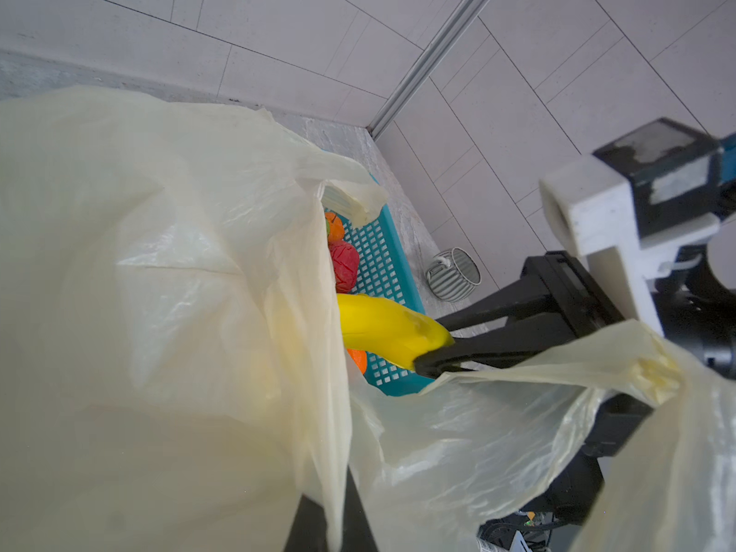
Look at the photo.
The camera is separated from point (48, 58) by 356 mm.
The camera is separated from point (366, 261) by 504 mm.
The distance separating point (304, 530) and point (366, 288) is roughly 437 mm.
